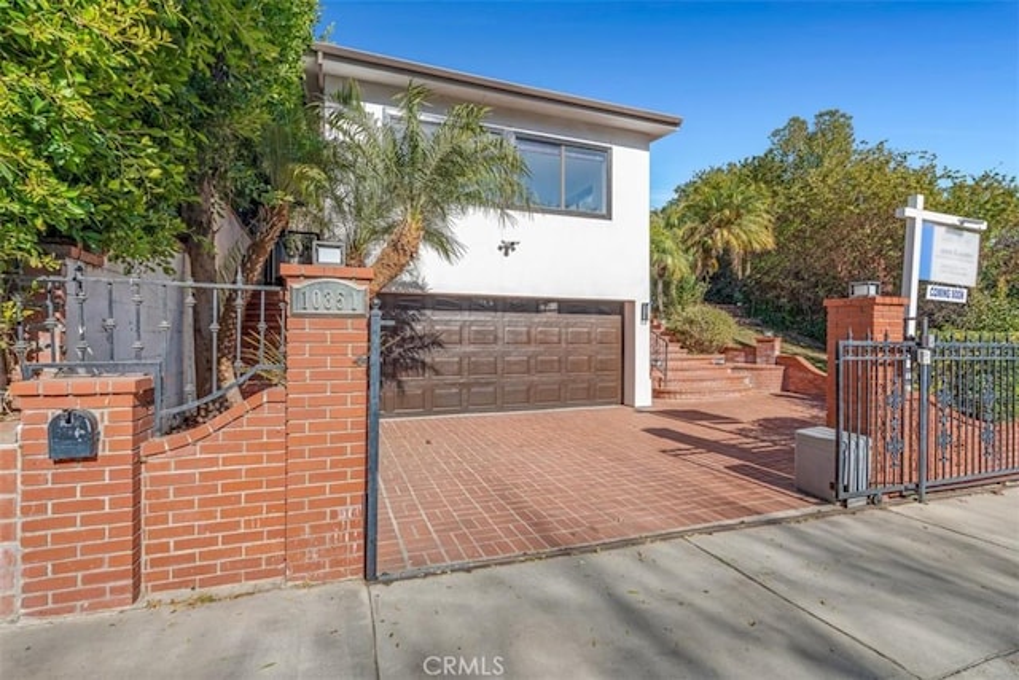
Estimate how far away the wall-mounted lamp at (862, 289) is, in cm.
521.9
